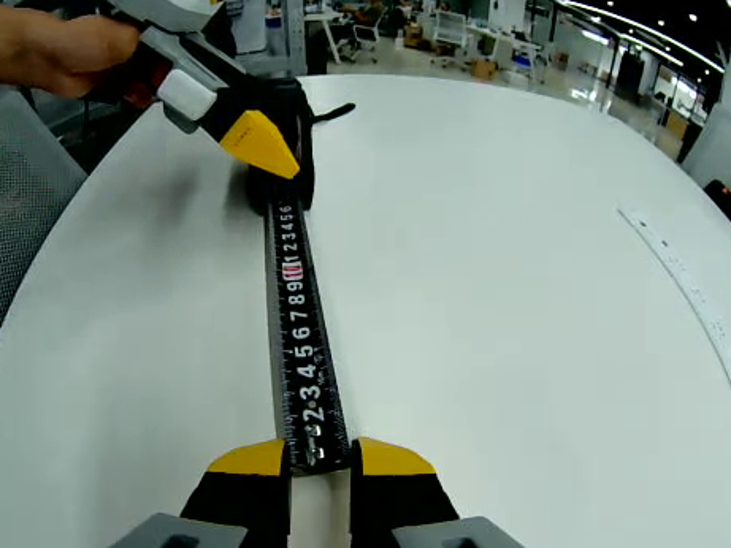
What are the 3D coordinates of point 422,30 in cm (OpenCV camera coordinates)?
(94.3, -349.8, 388.6)

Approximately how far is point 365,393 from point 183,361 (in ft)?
0.299

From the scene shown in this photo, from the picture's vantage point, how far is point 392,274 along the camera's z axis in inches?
7.82

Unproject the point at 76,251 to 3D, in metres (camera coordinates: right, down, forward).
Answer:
(-0.226, -0.019, 0.192)

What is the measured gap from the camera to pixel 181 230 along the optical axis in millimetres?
214

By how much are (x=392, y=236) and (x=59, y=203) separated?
1.126ft

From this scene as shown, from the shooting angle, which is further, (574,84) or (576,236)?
(574,84)

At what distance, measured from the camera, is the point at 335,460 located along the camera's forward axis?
106 millimetres

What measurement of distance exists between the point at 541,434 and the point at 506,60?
490.7 cm

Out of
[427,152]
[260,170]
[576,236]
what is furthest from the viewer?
[427,152]

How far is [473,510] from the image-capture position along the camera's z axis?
4.35 inches

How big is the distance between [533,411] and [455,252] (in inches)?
4.42

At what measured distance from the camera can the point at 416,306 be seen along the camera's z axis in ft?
0.602

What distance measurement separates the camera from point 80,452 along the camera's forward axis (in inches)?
3.94

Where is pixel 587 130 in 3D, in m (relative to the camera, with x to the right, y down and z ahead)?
(0.432, -0.268, 0.495)

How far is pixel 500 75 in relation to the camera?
11.712ft

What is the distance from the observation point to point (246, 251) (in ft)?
0.667

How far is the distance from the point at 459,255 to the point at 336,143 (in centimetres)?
17.9

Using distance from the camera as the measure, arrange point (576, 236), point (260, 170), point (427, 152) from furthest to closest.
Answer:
point (427, 152)
point (576, 236)
point (260, 170)

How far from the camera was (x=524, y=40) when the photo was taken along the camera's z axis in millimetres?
3518

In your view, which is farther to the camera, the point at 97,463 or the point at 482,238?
the point at 482,238

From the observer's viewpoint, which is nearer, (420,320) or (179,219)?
(420,320)

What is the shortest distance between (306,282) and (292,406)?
0.222ft
